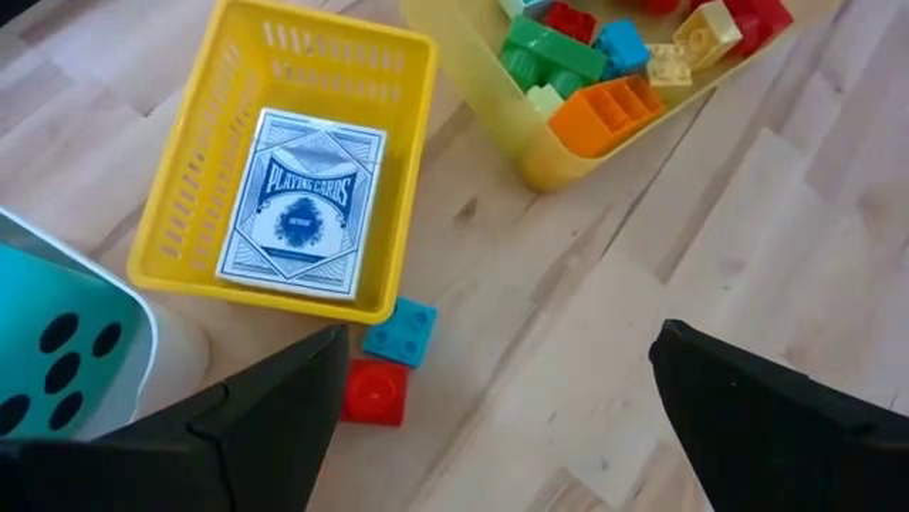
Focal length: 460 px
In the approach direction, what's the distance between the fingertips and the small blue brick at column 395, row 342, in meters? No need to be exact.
The small blue brick at column 395, row 342: 0.11 m.
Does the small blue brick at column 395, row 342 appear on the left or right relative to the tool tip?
My answer: left.
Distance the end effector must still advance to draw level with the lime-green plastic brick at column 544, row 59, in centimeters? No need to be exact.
Estimated 21 cm.
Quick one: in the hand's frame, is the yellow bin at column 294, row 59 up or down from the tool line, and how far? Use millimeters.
The up/down move of the end effector in its own frame that lines it up with the yellow bin at column 294, row 59 is 74 mm up.
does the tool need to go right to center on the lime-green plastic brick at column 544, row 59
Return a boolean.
true
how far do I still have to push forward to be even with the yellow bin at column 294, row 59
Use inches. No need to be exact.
About 7 in.
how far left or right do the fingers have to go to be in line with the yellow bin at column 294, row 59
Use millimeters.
Maybe 103 mm to the left.
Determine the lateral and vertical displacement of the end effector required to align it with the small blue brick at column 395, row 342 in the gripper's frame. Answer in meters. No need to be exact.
You'd move 0.04 m to the left and 0.07 m down.
